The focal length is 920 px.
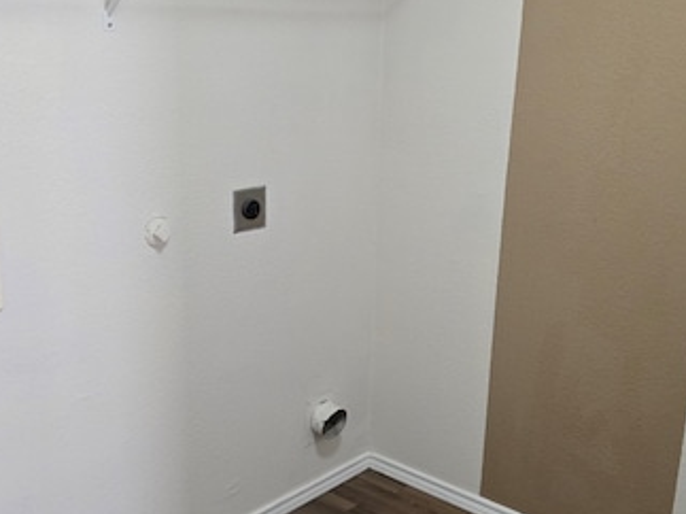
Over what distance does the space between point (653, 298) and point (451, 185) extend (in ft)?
2.43

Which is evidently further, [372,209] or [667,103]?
[372,209]

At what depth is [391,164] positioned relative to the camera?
121 inches

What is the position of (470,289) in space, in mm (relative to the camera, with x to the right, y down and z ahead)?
(411, 107, 2939)

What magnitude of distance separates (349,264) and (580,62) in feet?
3.31

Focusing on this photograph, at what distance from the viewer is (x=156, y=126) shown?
239 centimetres

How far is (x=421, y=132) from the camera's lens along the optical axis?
297 centimetres

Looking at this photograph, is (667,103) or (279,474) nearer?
(667,103)

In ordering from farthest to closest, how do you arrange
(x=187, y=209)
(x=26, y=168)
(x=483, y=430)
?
(x=483, y=430) → (x=187, y=209) → (x=26, y=168)

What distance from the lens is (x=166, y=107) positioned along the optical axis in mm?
2403

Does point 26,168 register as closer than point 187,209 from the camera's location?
Yes

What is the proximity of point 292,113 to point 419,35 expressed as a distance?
505 mm

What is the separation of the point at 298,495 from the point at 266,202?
1026mm

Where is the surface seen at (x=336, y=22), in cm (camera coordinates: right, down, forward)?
(-2, -71, 284)

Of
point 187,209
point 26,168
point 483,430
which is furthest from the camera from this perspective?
point 483,430

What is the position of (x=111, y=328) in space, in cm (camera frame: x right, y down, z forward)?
(-59, 18, 239)

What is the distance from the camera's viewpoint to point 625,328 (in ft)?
8.46

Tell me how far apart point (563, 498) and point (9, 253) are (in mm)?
1769

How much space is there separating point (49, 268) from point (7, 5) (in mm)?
595

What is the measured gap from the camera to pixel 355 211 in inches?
121

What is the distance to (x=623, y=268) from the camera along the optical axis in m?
2.55

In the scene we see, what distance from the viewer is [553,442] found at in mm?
2817

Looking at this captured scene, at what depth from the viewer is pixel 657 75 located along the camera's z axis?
2411 mm
